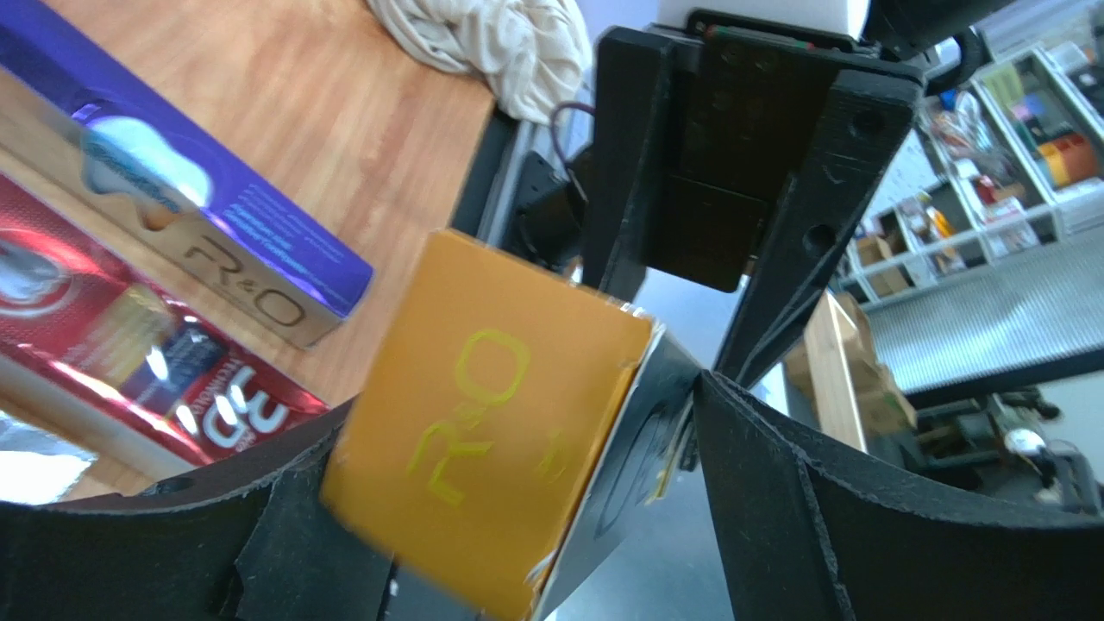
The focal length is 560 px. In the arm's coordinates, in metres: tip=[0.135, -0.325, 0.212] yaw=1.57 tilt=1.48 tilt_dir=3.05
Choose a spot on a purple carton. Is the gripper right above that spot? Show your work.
Purple carton: pixel (93, 130)
Going straight down, the gripper lands at: (264, 510)
Error right in the image ≈ -0.124 m
Error up in the image ≈ 0.123 m
Image right, in the arm's axes = (cos(yaw), sin(yaw)) = (cos(1.57), sin(1.57)) = (0.001, 1.000)
Image up, in the arm's axes = (-sin(yaw), cos(yaw)) = (-1.000, 0.001)
Move = error right × image right + error up × image up = -0.124 × (0.001, 1.000) + 0.123 × (-1.000, 0.001) = (-0.123, -0.124) m
Goal = tip + move = (0.135, -0.325) + (-0.123, -0.124) = (0.012, -0.449) m
Length of the move = √((-0.123)² + (-0.124)²) = 0.175 m
Lined up (within 0.02 m)? 0.175 ≥ 0.02, so no
